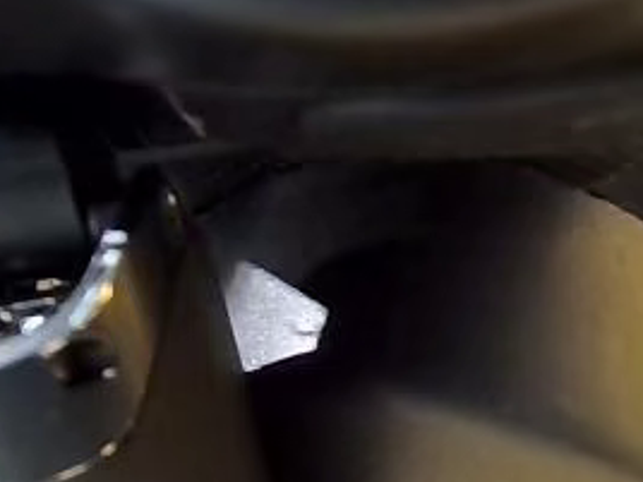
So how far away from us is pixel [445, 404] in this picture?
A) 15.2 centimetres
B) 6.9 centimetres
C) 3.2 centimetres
B) 6.9 centimetres
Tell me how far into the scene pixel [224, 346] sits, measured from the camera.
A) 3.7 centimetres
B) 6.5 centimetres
B) 6.5 centimetres
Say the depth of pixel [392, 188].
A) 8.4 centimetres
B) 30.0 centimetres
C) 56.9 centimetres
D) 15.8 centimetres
A) 8.4 centimetres
